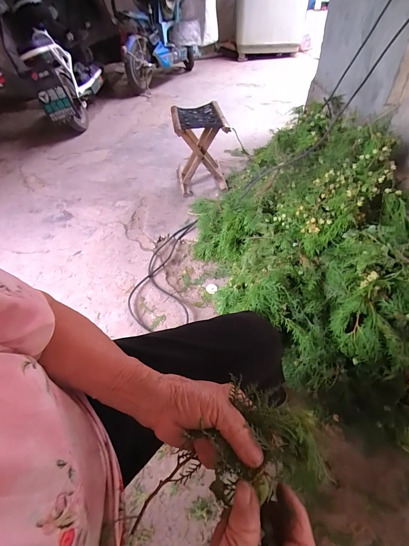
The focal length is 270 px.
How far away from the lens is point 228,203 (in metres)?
1.153

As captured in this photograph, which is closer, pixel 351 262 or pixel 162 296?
pixel 351 262

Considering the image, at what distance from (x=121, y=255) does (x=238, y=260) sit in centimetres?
47.1

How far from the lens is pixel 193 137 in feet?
4.028

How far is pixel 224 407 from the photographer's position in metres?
0.244

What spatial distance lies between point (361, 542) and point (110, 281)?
3.186 ft

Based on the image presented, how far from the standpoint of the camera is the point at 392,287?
66.1cm

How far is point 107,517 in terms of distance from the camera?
0.280m

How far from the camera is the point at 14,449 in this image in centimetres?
19.5

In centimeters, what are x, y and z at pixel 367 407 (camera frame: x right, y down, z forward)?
(40.3, 33.3, 65.8)

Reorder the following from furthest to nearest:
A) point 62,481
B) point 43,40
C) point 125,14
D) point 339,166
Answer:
point 125,14
point 43,40
point 339,166
point 62,481

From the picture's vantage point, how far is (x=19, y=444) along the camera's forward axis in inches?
7.83

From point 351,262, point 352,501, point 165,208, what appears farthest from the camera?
point 165,208

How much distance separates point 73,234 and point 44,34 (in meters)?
1.399

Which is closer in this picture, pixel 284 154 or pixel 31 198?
pixel 284 154

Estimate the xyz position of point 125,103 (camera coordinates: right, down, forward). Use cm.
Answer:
(-59.8, -128.8, 202.2)

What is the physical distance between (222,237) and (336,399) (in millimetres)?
669

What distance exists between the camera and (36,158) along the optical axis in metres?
1.575

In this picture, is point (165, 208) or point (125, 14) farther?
point (125, 14)

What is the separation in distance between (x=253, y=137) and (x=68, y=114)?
1.105 m

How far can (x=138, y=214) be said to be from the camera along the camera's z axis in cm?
122.6

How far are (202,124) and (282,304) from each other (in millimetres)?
864

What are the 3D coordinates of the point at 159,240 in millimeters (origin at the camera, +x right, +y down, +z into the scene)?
(-192, -138, 1125)
